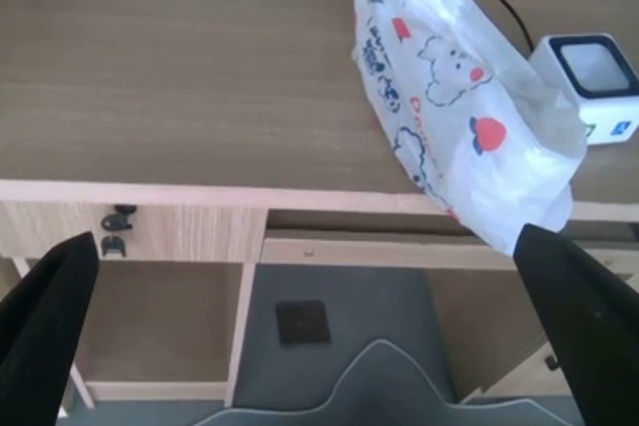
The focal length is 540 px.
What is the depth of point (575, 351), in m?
0.104
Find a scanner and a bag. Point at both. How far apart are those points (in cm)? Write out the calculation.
Scanner: pixel (598, 81), depth ≈ 54.1 cm
Bag: pixel (449, 97), depth ≈ 41.3 cm
Offset across the image ≈ 20.9 cm
Depth offset = 54.1 - 41.3 = 12.8 cm
Straight-line distance = √(offset across the image² + depth offset²) = √(20.9² + 12.8²) = 24.5 cm
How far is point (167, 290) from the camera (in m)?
1.038
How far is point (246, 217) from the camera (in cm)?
52.6
